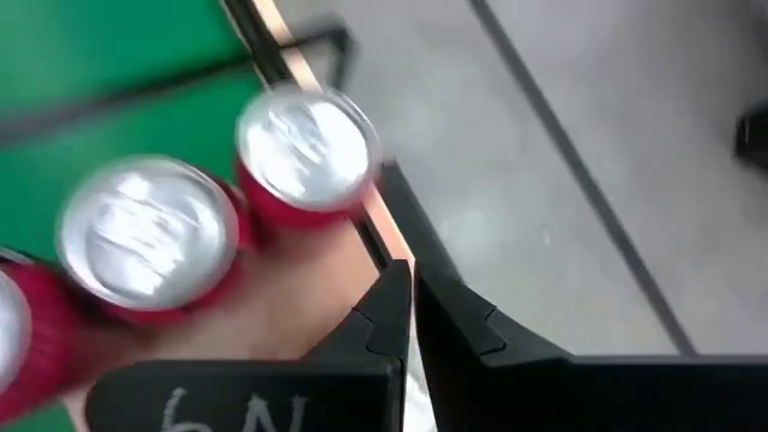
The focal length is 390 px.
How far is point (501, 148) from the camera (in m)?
1.422
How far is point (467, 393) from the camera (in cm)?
6.2
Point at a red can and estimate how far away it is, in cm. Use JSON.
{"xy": [41, 322], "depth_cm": 12.9}
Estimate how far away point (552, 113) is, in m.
1.525
